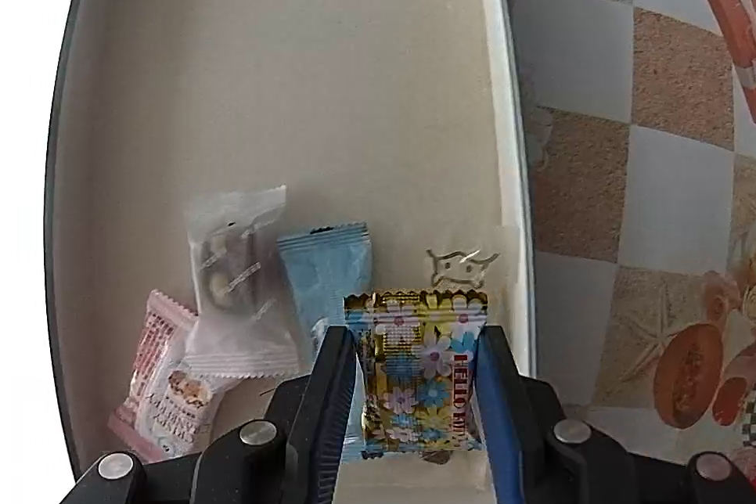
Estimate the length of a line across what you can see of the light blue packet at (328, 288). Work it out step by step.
True size ≈ 3.3 cm
Endpoints: (292, 299), (371, 277)
Apparent size = √((371 - 292)² + (299 - 277)²) = 82 px
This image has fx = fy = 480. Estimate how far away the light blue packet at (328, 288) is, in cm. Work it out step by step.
Distance = focal length × true size / apparent size = 480 × 3.3 / 82 = 19.3 cm
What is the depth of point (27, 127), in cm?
24.3
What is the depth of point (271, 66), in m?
0.21
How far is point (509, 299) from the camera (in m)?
0.18
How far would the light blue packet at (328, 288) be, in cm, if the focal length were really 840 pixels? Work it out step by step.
Distance = focal length × true size / apparent size = 840 × 3.3 / 82 = 33.8 cm
